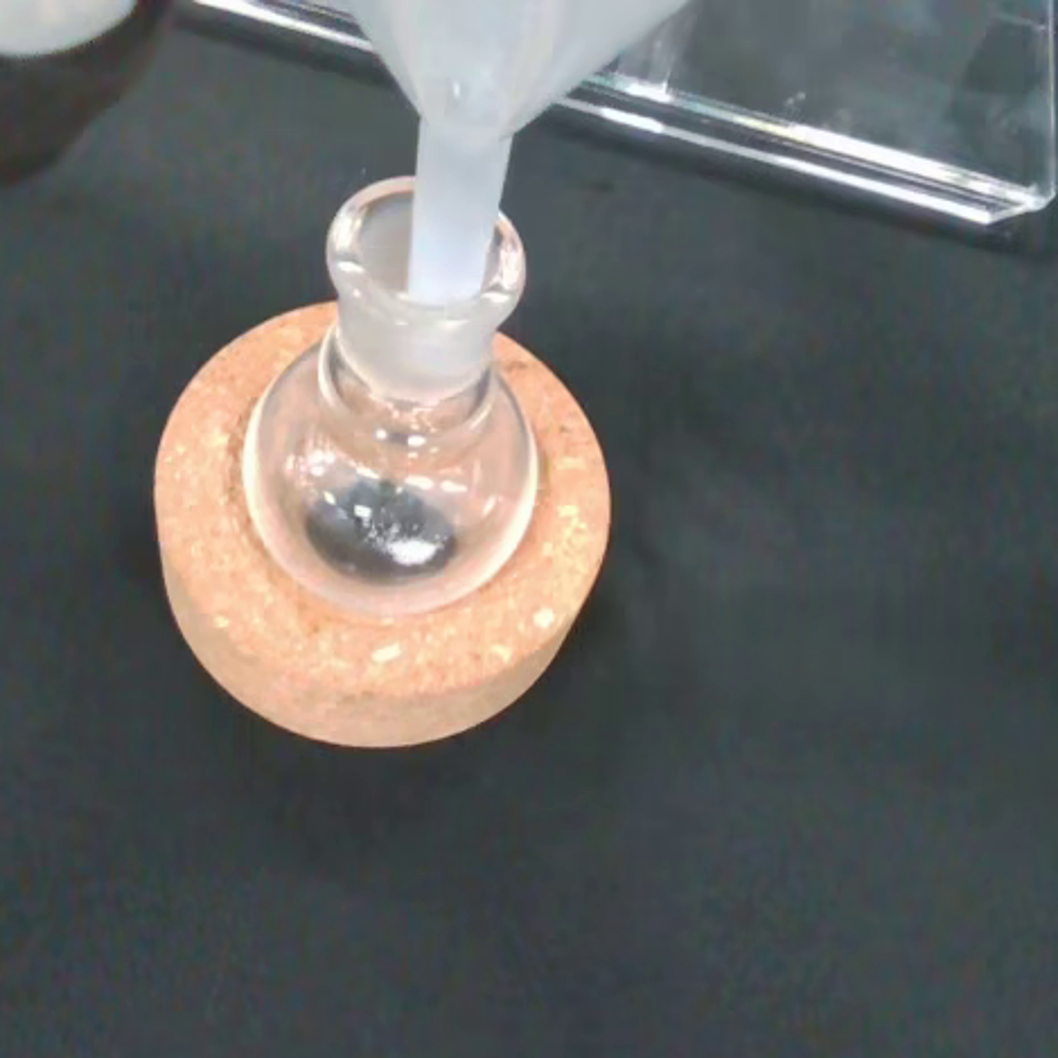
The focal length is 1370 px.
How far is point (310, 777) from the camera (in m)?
0.241
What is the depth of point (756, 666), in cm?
26.8
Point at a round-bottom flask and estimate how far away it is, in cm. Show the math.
Location: (389, 456)
Endpoints: (293, 361), (536, 458)
Size in the image = sqrt((536 - 293)**2 + (458 - 361)**2) = 262 px
True size ~ 4.4 cm
Depth = focal length * true size / size in the image = 1370 * 4.4 / 262 = 23.0 cm
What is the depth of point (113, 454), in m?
0.260
